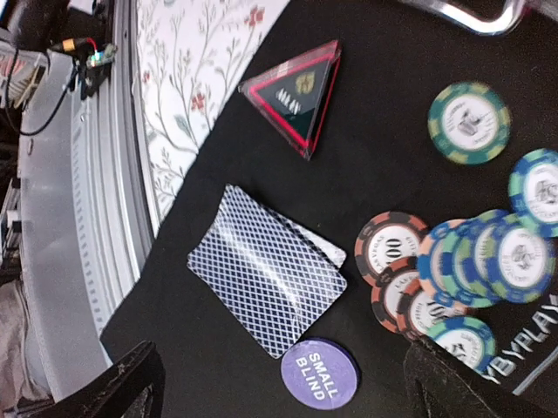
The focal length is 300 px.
Is the spot at pixel (160, 190) more distant from the camera than 31 cm? True or false? Answer: False.
Ranking the spot at pixel (143, 374) and the spot at pixel (234, 100) by distance from the camera, which comes out farther? Answer in a sentence. Answer: The spot at pixel (234, 100) is farther.
For this image, determine the depth of the spot at pixel (333, 286). Give it in cm. Tell me briefly. Answer: Roughly 14.5 cm from the viewpoint.
